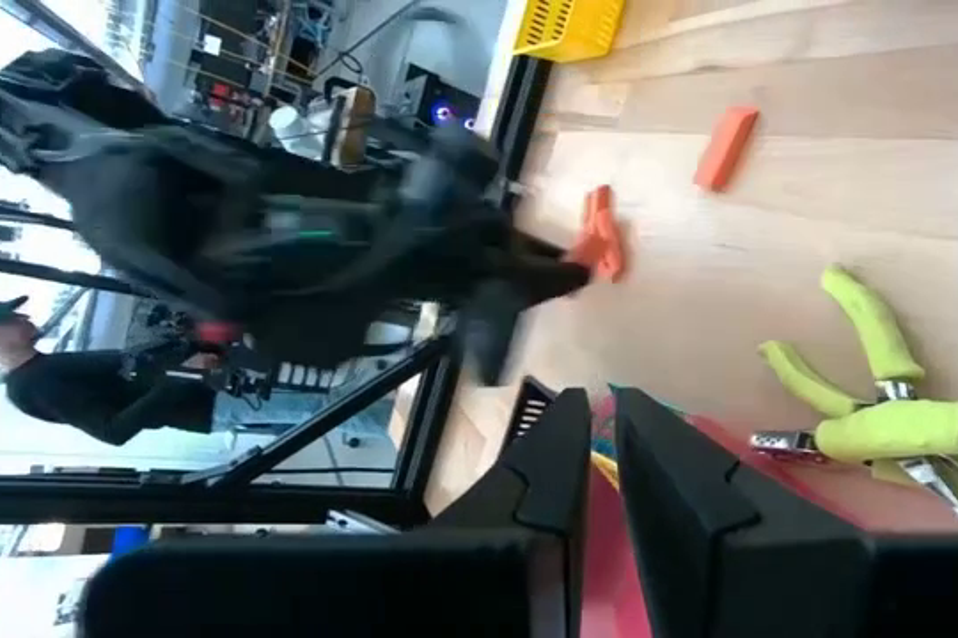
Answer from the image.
1. find the forward offset of the yellow-green handle at 868,312 from the fingertips along the gripper's pointing direction
I'd say 161 mm.
2. Could you work out how far sideways the hand needs to shift to line up with the yellow-green handle at 868,312?
139 mm right or so.
